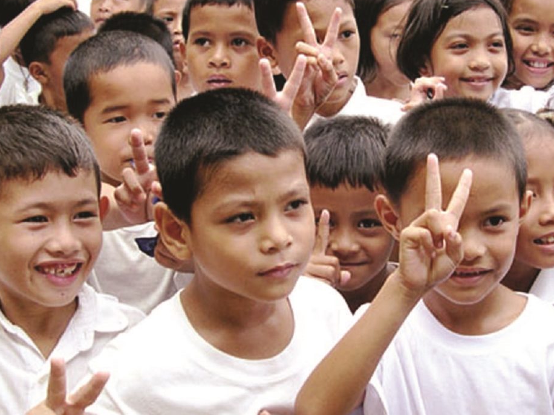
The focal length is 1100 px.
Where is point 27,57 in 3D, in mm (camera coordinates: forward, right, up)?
(3574, -810, 490)

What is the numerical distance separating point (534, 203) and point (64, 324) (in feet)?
3.22

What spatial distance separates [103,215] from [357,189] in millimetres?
584

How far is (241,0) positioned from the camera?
129 inches

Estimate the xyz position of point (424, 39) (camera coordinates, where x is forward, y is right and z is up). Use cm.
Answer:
(311, 42, 48)

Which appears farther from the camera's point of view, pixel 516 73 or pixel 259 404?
pixel 516 73

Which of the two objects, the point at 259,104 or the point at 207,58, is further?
the point at 207,58

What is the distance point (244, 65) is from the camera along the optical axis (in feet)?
10.7

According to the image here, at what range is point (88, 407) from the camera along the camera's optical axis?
1.81m

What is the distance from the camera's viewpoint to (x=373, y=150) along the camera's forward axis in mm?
2472

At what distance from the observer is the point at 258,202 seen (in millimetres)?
1847

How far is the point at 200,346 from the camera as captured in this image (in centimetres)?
184

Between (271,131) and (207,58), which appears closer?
(271,131)

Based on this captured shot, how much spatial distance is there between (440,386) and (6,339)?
782mm

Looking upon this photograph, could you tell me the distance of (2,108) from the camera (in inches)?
84.7

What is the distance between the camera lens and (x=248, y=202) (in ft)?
6.05

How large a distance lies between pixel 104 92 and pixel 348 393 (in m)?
1.30

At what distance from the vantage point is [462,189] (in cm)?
169

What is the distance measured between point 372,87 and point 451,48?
666 millimetres

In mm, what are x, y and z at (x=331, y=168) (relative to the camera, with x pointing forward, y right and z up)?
(2453, 122, 87)

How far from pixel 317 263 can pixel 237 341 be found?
14.8 inches
